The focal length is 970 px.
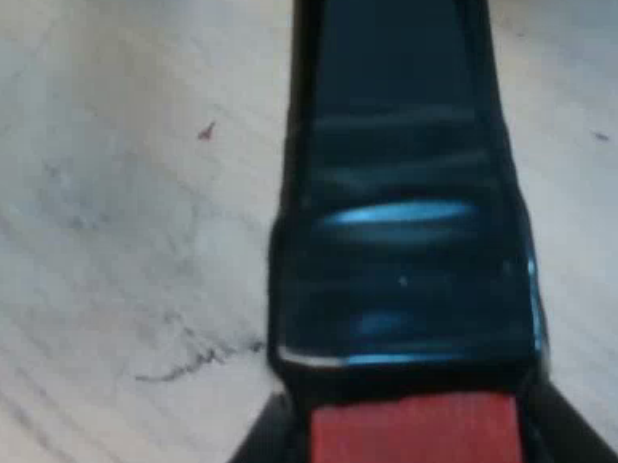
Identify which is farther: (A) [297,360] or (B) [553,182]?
(B) [553,182]

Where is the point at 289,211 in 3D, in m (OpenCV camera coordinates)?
(-0.002, -0.002, 0.094)

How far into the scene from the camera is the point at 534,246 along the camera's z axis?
24.5cm

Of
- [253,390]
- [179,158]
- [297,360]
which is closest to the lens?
[297,360]

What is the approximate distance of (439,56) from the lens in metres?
0.099

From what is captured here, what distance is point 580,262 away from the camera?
24.3 centimetres

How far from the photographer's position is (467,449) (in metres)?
0.087

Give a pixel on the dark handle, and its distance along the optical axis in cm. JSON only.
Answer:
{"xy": [400, 142], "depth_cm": 9.5}

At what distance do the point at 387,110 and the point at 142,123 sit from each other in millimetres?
178

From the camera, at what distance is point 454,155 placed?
0.309 feet

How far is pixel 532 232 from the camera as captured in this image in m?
0.247

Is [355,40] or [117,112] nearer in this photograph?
[355,40]

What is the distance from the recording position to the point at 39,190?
0.261 m

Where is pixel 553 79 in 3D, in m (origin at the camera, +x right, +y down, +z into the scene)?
(0.067, -0.042, 0.262)

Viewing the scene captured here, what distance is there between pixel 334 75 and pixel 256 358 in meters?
0.151

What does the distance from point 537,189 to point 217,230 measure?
84 mm

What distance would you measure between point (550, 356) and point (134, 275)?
10.5cm

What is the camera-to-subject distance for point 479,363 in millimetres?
87
